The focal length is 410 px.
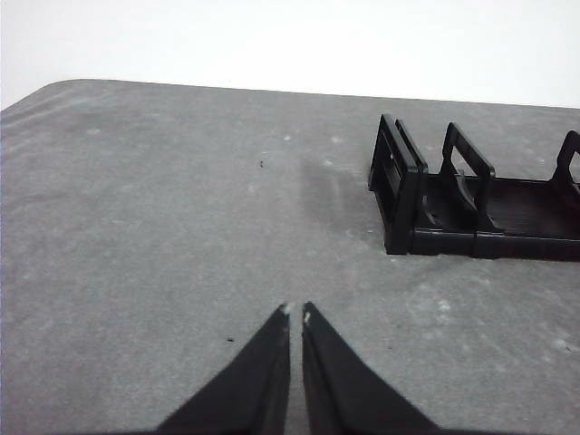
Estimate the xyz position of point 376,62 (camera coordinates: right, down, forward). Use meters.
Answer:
(0.133, -0.259, 0.690)

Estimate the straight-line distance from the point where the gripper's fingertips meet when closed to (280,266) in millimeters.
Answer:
197

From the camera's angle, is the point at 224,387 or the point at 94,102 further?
the point at 94,102

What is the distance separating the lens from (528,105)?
0.73m

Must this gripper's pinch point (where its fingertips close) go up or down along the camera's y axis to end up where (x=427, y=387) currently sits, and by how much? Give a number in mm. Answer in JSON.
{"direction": "down", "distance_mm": 68}

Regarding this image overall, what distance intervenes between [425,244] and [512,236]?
2.79 inches

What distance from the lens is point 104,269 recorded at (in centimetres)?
30.5

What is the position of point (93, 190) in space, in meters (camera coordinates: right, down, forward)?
(-0.194, -0.026, 0.396)

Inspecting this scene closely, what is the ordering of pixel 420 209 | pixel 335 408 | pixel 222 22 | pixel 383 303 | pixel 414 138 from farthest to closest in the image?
pixel 222 22, pixel 414 138, pixel 420 209, pixel 383 303, pixel 335 408

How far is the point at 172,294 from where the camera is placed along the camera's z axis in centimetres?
28.7

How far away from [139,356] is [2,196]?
0.804 feet

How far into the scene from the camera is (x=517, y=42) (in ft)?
2.21

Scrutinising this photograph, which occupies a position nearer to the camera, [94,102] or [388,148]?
[388,148]

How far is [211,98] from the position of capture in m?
0.65

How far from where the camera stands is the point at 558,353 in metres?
0.27

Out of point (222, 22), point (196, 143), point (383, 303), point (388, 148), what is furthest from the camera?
point (222, 22)

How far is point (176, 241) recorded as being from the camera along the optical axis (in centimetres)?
33.8

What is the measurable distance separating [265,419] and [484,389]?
20.5cm

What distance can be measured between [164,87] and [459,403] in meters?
0.64

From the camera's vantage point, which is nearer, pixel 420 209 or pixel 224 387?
pixel 224 387

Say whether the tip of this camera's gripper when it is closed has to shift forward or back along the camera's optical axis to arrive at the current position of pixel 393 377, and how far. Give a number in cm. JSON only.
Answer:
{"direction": "forward", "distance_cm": 11.9}

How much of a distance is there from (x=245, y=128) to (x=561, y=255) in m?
0.39

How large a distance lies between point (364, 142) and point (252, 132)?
0.15m

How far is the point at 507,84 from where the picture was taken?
71.3 centimetres

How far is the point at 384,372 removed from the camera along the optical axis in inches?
9.64

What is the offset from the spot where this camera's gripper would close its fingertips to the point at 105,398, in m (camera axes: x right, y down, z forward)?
(-0.103, 0.066, 0.097)

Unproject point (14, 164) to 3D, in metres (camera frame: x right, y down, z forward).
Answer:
(-0.295, -0.056, 0.431)
